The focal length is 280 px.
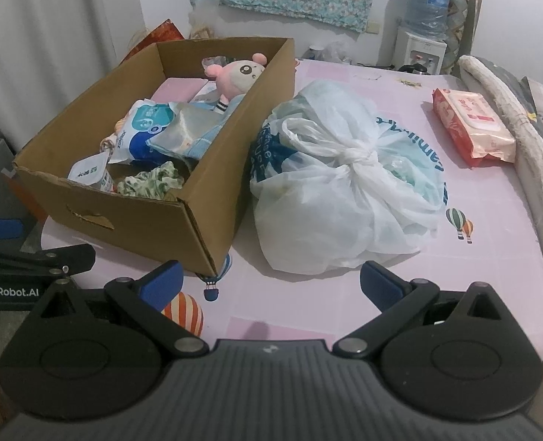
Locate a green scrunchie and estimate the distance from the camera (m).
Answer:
(151, 181), 0.321 m

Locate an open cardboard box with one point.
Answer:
[148, 228]

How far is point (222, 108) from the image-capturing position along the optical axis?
0.423 m

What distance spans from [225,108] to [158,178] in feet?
0.555

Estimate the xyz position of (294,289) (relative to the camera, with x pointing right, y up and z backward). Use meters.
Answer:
(0.023, -0.070, -0.278)

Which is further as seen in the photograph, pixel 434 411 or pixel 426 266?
pixel 426 266

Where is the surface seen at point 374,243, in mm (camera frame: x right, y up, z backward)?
(98, -23, -253)

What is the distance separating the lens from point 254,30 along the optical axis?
1.924 metres

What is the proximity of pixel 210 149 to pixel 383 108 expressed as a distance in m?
0.419

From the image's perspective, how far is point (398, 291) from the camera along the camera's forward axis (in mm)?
95

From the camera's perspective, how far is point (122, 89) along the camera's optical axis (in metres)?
0.447

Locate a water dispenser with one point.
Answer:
[421,31]

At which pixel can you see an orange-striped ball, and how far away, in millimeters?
(185,314), 258 millimeters

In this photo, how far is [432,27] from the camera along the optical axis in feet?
4.572

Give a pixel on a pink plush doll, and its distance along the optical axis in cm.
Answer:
[235,73], 40.7 cm

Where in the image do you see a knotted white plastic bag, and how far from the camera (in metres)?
(345, 198), 0.242 metres

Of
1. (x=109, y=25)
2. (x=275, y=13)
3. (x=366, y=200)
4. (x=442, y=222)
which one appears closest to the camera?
(x=366, y=200)

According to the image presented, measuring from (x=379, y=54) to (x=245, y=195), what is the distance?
2249 mm

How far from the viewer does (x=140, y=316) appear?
0.224 feet

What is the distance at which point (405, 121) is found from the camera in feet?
1.553

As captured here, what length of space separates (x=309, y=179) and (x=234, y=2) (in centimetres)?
229.0

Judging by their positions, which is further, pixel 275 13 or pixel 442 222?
pixel 275 13

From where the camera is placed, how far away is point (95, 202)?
233 millimetres
